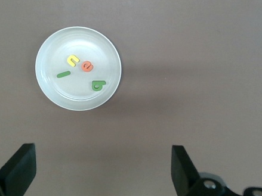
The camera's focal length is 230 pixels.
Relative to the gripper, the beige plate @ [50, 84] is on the left.
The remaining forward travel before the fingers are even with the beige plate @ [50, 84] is 39.0 centimetres.
